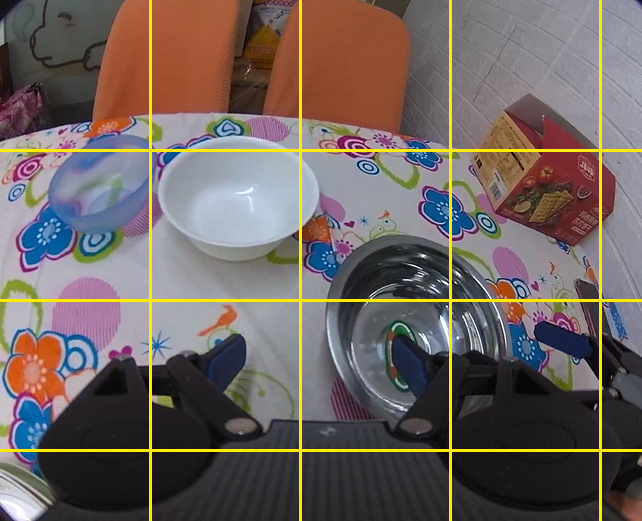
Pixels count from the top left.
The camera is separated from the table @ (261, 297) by 20.7cm.
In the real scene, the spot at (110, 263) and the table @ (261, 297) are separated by 12.3cm, point to point.
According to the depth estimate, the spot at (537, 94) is 45.3cm from the camera.
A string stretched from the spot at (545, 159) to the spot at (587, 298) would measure 22.0cm.
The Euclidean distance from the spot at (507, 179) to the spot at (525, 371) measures 34.5cm.
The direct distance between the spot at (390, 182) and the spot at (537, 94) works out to 48.9cm.
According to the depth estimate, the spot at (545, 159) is 28.0cm from the camera.
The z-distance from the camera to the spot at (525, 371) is 7.9cm.
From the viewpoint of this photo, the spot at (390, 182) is 32.7cm away.
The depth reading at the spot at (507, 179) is 33.8cm.
